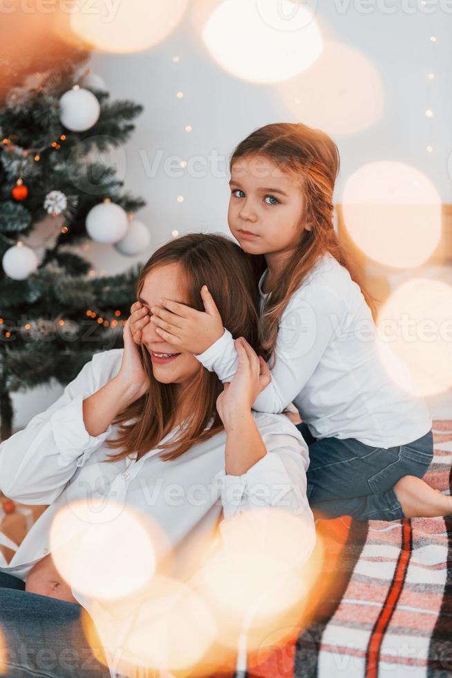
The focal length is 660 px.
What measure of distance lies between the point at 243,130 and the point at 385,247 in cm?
77

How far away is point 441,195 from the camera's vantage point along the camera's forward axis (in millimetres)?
2619

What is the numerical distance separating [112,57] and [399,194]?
1322 millimetres

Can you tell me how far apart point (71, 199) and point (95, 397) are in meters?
1.15

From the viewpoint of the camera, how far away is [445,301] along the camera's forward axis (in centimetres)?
261

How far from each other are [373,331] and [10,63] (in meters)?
1.41

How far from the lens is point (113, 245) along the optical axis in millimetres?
2732

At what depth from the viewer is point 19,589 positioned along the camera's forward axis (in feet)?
3.92

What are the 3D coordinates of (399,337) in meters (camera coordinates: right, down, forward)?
(0.68, -0.01, 2.60)

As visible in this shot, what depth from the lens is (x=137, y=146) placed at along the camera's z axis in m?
2.81

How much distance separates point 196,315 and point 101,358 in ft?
1.03

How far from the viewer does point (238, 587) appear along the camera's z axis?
1003 millimetres

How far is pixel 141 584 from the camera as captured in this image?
3.66ft

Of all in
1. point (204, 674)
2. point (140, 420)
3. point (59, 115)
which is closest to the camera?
point (204, 674)

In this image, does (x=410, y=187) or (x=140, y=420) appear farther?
(x=410, y=187)

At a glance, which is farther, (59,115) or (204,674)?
(59,115)

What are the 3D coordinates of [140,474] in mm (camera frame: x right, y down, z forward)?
(-157, 250, 1207)

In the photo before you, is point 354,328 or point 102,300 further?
point 102,300

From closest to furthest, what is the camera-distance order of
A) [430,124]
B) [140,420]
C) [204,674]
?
[204,674]
[140,420]
[430,124]

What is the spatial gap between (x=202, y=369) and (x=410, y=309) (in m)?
1.63

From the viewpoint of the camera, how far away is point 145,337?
3.92 ft

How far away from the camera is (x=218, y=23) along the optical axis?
2.68m

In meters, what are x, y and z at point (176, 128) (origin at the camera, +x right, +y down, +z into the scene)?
(-0.21, -0.89, 2.79)
